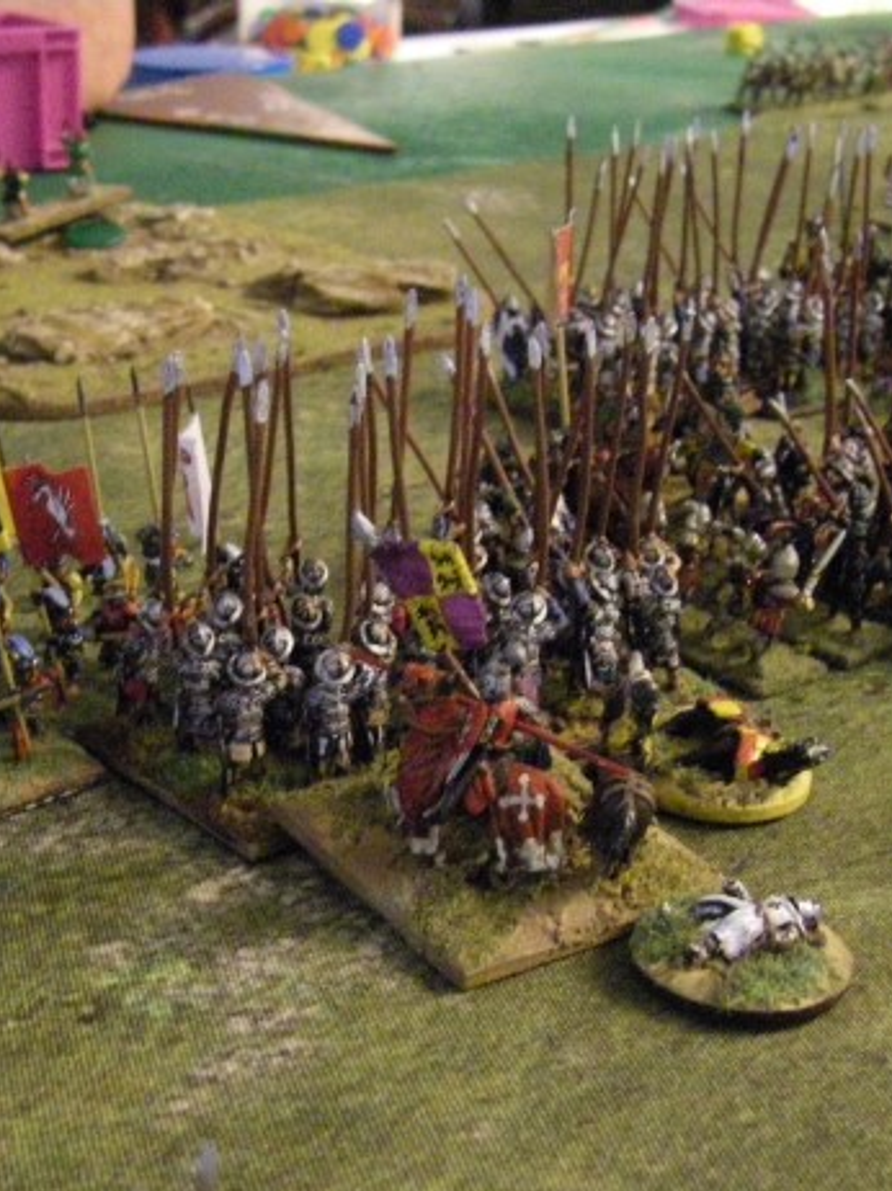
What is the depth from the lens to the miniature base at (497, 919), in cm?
27.0
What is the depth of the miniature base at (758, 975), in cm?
25.7
